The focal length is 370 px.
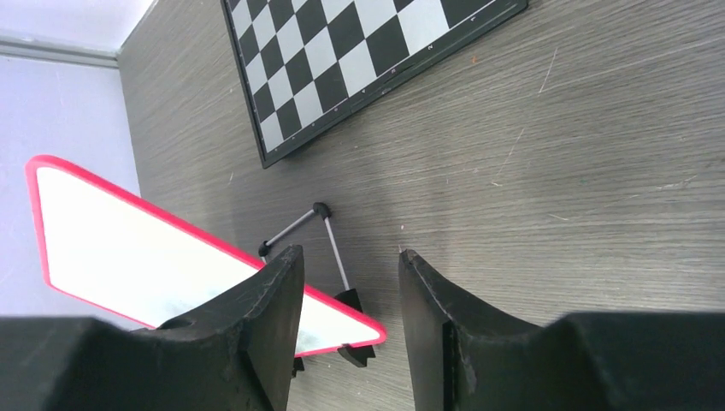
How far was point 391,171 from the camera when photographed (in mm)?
333

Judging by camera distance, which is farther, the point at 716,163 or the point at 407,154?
the point at 407,154

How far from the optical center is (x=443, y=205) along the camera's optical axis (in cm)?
30.2

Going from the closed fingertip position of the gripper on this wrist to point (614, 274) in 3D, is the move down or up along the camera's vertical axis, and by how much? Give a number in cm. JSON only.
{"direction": "down", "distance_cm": 2.2}

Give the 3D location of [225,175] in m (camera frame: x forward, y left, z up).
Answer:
(0.548, 0.197, 0.052)

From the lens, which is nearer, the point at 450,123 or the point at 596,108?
the point at 596,108

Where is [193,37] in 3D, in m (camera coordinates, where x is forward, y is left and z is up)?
(0.558, 0.250, 0.263)

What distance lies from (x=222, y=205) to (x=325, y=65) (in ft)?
1.023

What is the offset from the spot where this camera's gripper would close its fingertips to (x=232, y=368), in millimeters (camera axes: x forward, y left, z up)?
(-85, 19, -10)

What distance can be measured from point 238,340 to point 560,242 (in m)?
0.237

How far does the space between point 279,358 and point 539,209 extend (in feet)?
0.698

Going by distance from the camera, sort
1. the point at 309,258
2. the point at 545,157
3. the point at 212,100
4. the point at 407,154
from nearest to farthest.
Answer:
the point at 545,157 → the point at 407,154 → the point at 309,258 → the point at 212,100

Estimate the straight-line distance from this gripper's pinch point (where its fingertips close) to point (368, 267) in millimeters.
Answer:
224

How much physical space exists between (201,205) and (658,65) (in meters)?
0.602

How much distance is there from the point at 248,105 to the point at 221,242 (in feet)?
0.819

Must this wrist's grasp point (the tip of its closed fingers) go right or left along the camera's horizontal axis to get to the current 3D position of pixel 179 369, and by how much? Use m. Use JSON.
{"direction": "left", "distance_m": 0.021}

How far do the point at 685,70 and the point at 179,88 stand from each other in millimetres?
645

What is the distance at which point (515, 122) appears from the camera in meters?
0.254

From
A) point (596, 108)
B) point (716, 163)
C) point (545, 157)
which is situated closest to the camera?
point (716, 163)

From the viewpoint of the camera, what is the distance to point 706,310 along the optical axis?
7.84 inches

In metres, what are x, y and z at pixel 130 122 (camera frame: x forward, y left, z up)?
(0.813, 0.505, 0.195)

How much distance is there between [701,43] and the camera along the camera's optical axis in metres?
0.186

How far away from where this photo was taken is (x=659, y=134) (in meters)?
0.202

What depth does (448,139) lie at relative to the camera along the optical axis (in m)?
0.290

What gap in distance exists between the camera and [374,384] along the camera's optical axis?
0.388 m

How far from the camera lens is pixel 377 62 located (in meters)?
0.303

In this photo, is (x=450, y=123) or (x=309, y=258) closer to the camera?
(x=450, y=123)
